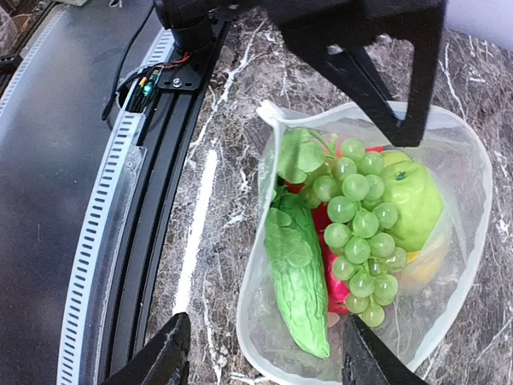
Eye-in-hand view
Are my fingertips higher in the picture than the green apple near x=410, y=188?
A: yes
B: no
B
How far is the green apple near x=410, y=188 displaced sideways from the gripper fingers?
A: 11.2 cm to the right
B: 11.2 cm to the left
A
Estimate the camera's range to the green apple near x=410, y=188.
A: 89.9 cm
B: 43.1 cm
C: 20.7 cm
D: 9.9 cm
C
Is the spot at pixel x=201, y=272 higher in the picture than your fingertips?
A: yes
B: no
A
